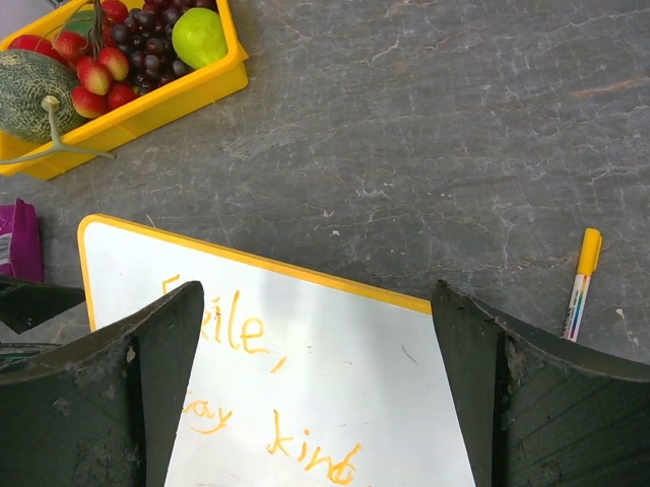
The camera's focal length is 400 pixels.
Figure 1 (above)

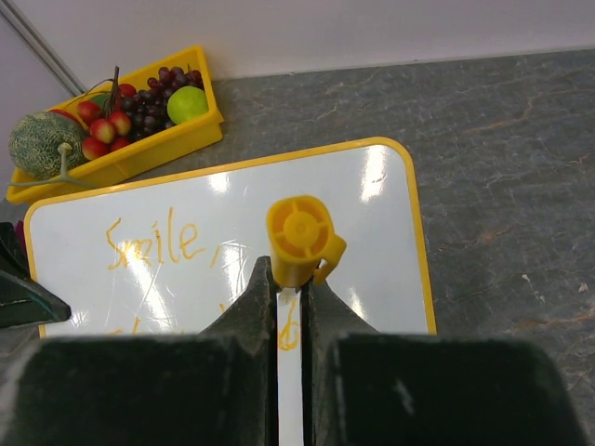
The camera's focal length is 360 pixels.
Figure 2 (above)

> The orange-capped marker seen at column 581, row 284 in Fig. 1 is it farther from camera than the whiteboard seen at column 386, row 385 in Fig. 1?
Yes.
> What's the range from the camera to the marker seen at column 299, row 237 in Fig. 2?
Roughly 78 mm.
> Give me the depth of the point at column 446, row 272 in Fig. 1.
Roughly 385 mm.
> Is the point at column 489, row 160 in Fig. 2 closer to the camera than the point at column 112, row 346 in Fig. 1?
No.
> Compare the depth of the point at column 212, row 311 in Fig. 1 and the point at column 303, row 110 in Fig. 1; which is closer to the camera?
The point at column 212, row 311 in Fig. 1.
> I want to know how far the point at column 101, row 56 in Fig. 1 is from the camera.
Roughly 509 mm.
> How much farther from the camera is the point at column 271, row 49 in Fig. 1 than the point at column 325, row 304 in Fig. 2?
430 mm.
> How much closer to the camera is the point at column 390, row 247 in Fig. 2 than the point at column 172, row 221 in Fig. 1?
234 mm.
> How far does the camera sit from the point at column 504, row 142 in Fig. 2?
Roughly 462 mm.
